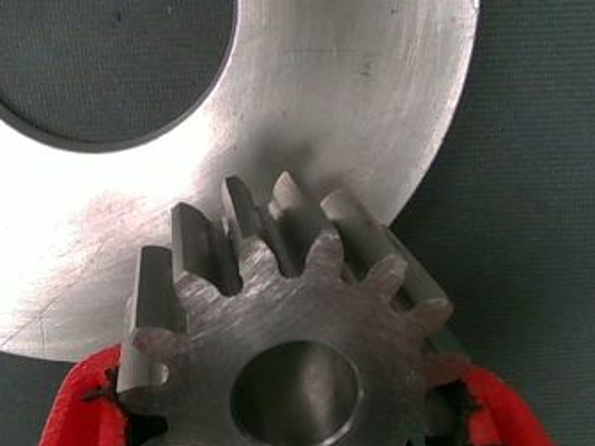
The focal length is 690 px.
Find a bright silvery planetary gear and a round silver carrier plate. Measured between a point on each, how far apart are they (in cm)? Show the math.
Bright silvery planetary gear: pixel (287, 376), depth ≈ 8.5 cm
Round silver carrier plate: pixel (330, 6), depth ≈ 12.3 cm
Gap across the image ≈ 5.8 cm
Depth gap = 12.3 − 8.5 = 3.8 cm
Total distance = √(gap across the image² + depth gap²) = √(5.8² + 3.8²) = 6.9 cm
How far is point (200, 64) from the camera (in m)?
0.128
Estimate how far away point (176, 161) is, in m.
0.129
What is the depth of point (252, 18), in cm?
12.3
